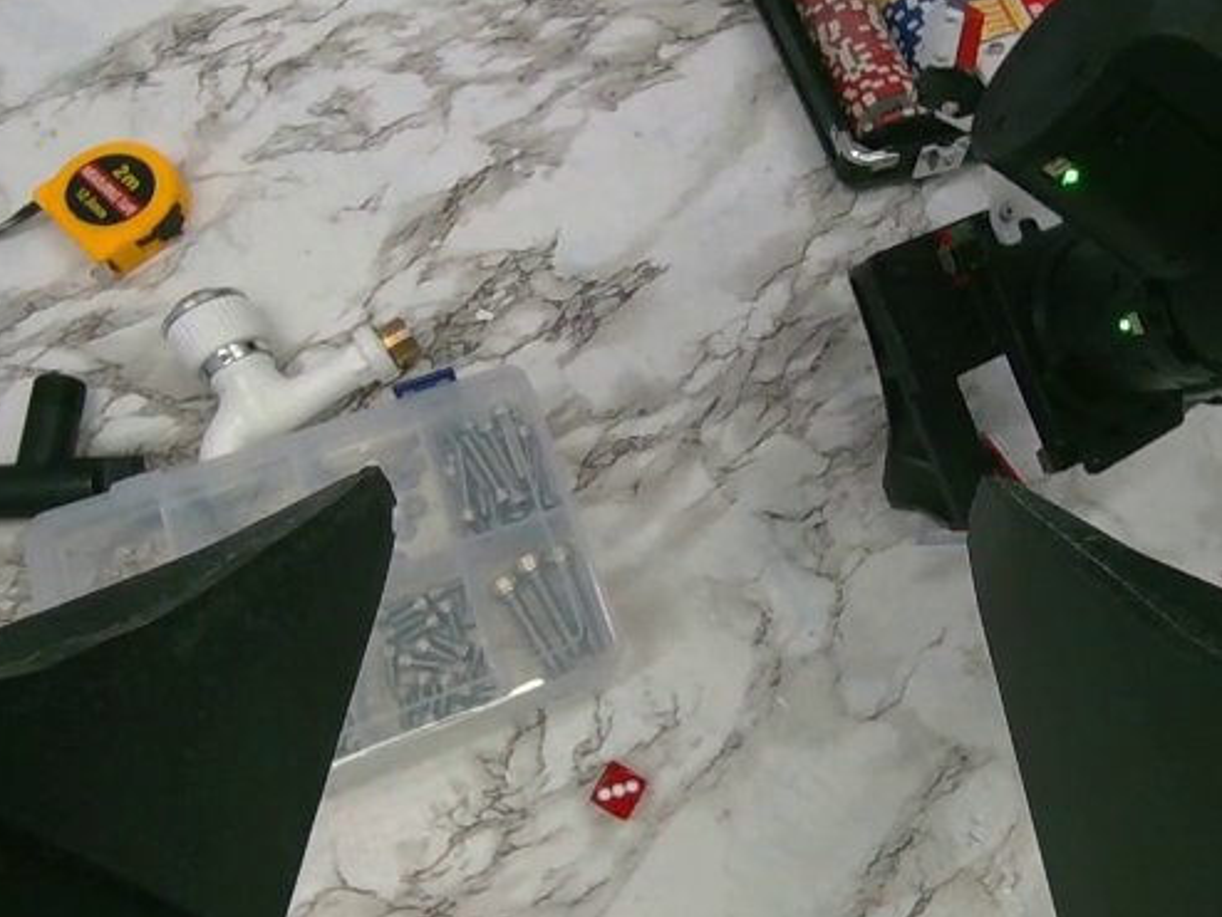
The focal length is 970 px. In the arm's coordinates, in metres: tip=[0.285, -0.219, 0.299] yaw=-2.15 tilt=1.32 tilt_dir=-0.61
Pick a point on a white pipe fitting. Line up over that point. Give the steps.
White pipe fitting: at (214, 330)
Going straight down, the gripper lands at: (644, 714)
Offset right in the image ~ -0.190 m
Offset up in the image ~ 0.152 m
Image right, in the arm's axes = (cos(yaw), sin(yaw)) = (cos(-2.15), sin(-2.15)) = (-0.547, -0.837)
Image up, in the arm's axes = (-sin(yaw), cos(yaw)) = (0.837, -0.547)
Move = offset right * image right + offset up * image up = -0.190 * (-0.547, -0.837) + 0.152 * (0.837, -0.547) = (0.231, 0.076) m
New position = tip + move = (0.285, -0.219) + (0.231, 0.076) = (0.516, -0.143) m
Distance to move = sqrt(0.231**2 + 0.076**2) = 0.243 m
Lined up before the move (within 0.02 m)? 0.243 >= 0.02, so no
